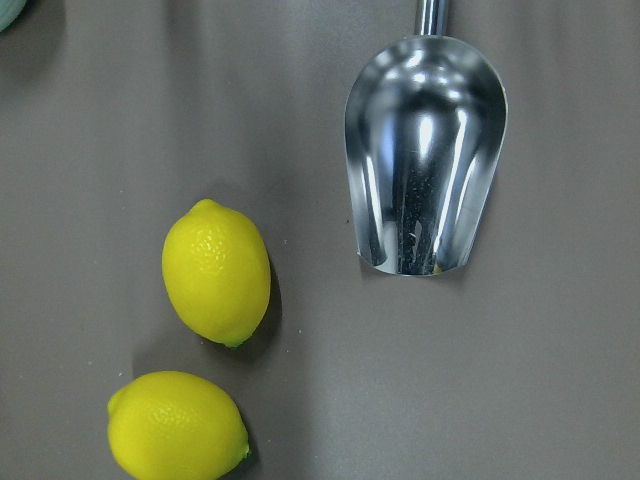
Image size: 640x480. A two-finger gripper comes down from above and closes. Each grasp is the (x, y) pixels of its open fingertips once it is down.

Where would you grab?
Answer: [[159, 240], [283, 298]]

